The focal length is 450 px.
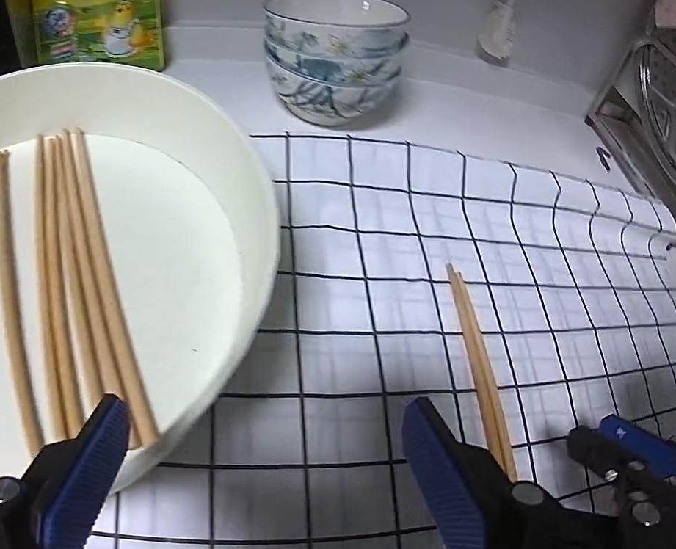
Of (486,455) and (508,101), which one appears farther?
(508,101)

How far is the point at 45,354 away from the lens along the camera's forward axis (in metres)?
0.188

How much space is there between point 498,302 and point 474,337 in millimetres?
45

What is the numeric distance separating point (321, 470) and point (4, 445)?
161 mm

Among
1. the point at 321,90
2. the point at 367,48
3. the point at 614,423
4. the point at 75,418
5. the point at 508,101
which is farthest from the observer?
the point at 508,101

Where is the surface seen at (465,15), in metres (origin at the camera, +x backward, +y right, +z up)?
(-0.420, 0.150, 0.281)

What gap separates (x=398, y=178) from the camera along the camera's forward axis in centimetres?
34.2

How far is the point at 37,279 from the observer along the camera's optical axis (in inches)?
8.25

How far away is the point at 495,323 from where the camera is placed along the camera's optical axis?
0.975 ft

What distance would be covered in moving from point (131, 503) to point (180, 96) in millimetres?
233

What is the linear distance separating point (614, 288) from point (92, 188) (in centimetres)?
42.5

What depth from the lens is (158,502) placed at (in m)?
0.186

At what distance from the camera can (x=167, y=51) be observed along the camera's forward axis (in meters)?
0.394

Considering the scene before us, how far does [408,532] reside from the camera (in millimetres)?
208

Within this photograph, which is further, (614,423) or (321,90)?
(321,90)

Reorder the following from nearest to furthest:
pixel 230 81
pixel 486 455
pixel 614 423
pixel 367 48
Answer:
pixel 486 455
pixel 614 423
pixel 367 48
pixel 230 81

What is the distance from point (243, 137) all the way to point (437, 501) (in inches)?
7.75

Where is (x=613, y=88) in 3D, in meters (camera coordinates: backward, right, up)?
(-0.486, 0.381, 0.246)

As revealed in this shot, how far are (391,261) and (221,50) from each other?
0.940 ft

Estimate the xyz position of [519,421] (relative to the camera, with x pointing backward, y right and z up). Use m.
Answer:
(-0.258, 0.118, -0.091)

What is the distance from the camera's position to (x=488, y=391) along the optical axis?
26.2 cm

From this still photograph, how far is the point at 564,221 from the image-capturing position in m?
0.373

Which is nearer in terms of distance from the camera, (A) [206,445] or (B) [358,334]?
(A) [206,445]
